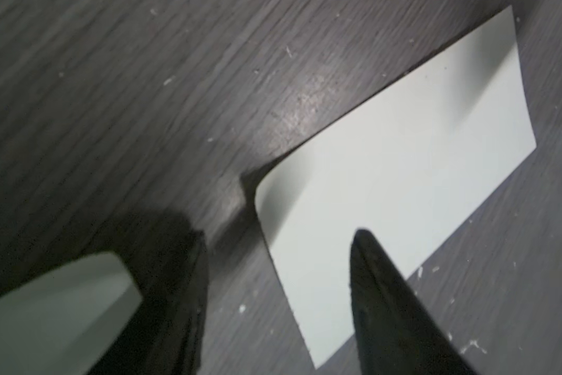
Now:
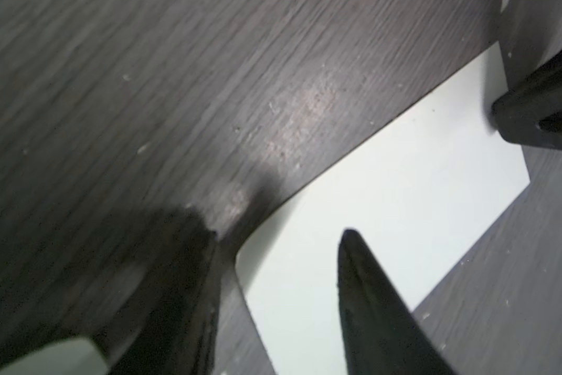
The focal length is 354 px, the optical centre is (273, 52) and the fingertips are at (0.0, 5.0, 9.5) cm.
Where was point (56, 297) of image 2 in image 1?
[89, 214]
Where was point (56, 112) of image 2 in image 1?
[89, 40]
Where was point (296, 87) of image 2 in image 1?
[312, 35]
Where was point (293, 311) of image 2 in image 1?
[308, 252]
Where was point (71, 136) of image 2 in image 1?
[102, 63]
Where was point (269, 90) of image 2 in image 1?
[287, 35]
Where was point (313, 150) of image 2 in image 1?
[327, 97]
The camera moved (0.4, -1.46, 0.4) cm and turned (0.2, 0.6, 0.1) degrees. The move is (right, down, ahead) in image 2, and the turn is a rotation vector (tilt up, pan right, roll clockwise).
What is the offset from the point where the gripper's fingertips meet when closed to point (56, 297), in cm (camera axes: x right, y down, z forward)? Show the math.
In image 1: (89, 214)
Lens distortion: small
With the camera's turn undone = (89, 214) rotated by (-0.2, -0.6, -0.1) degrees = (84, 217)
Shift in y = 217 - 297 = -80 px
Pixels from centre = 217 - 52 = 165 px
Depth = (focal length * move down - pixels from centre * move ahead) / shift = (354 * (-1.46) - 165 * 0.4) / (-80) = (-516.84 - 66) / (-80) = -582.84 / (-80) = 7.3 cm
Right of the camera ~ -4.5 cm
Down from the camera ~ 4.8 cm
From the fingertips = (right, down, depth) - fingertips = (-4.5, 4.8, 7.3) - (0.0, 5.0, 9.5) = (-4.5, -0.2, -2.2) cm
If I closed now, would that point be between the fingertips? maybe
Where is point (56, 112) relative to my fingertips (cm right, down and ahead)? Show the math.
In image 1: (89, 40)
Lens distortion: small
With the camera's turn undone = (89, 40) rotated by (-0.2, -0.6, -0.1) degrees = (84, 42)
Shift in y = 42 - 112 = -70 px
Pixels from centre = 42 - 52 = -10 px
Depth = (focal length * move down - pixels from centre * move ahead) / shift = (354 * (-1.46) - (-10) * 0.4) / (-70) = (-516.84 - (-4)) / (-70) = -512.84 / (-70) = 7.3 cm
Right of the camera = (x - centre x) * depth / focal length = (56 - 273) * 7.3 / 354 = -4.5 cm
Down from the camera = (y - centre y) * depth / focal length = (112 - 52) * 7.3 / 354 = 1.2 cm
From the fingertips = (right, down, depth) - fingertips = (-4.5, 1.2, 7.3) - (0.0, 5.0, 9.5) = (-4.5, -3.8, -2.2) cm
If I closed now, would that point be between the fingertips? no
